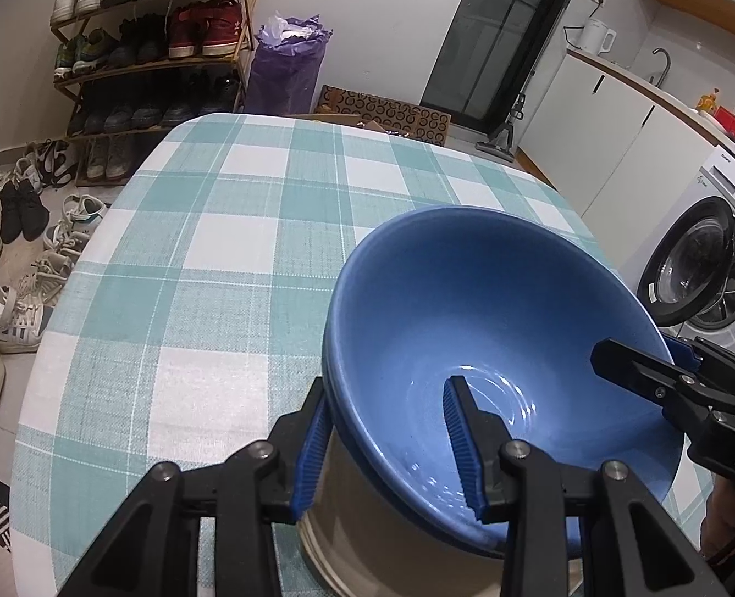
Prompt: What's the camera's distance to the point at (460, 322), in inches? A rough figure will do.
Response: 8

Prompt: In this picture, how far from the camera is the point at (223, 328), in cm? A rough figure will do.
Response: 22

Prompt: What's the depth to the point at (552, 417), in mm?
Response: 166

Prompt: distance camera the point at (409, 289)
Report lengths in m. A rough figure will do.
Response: 0.17

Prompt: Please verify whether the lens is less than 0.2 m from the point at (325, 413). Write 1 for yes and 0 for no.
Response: 1

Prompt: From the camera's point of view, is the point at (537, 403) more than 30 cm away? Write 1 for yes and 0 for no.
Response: 0

